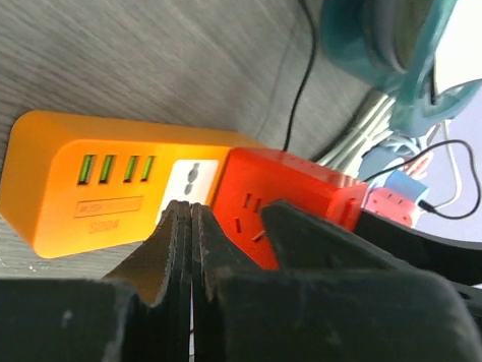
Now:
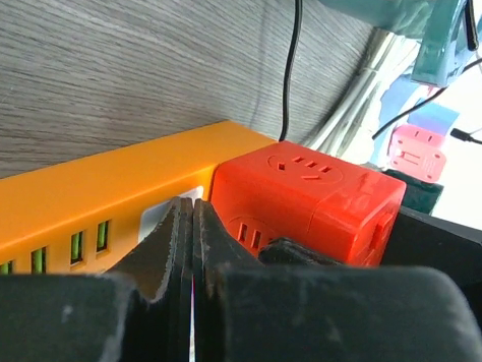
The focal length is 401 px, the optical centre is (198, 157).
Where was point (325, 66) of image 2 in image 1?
[324, 116]
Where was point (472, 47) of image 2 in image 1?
[431, 103]
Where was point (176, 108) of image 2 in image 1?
[215, 103]
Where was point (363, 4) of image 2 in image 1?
[360, 67]
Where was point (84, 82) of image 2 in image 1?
[167, 60]
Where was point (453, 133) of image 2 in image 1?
[420, 204]
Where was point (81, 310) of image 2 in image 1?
on the gripper
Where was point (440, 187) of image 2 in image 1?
hidden
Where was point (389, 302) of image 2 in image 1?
on the gripper
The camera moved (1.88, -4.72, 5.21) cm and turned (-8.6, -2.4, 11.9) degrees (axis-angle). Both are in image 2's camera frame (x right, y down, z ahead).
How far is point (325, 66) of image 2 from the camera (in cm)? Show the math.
In image 1: (324, 116)
Lens distortion: small
Without the rotation = (324, 116) rotated by (8.6, 2.4, -11.9) degrees = (329, 25)
Parallax in y = 25 − 66 = -41 px
Pixels from centre = 25 − 157 = -132 px
Depth = (focal length × move down − pixels from centre × move ahead) / parallax = (401 × (-4.72) − (-132) × 5.21) / (-41) = (-1892.72 − (-687.72)) / (-41) = -1205 / (-41) = 29.4 cm
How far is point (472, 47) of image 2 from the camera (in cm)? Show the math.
In image 1: (431, 103)
Lens distortion: small
Without the rotation = (431, 103) rotated by (8.6, 2.4, -11.9) degrees = (441, -15)
Parallax in y = -15 − 47 = -62 px
Pixels from centre = -15 − 157 = -172 px
Depth = (focal length × move down − pixels from centre × move ahead) / parallax = (401 × (-4.72) − (-172) × 5.21) / (-62) = (-1892.72 − (-896.12)) / (-62) = -996.6 / (-62) = 16.1 cm
